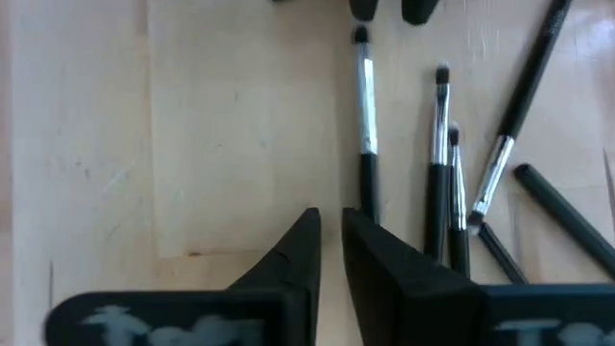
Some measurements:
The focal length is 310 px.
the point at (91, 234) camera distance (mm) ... 105
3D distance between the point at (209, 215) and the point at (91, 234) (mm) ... 40
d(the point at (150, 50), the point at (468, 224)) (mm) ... 132
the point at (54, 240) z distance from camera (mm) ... 104
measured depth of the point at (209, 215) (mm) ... 109
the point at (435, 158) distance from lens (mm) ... 117
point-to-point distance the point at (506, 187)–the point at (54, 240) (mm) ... 164
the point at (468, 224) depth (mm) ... 116
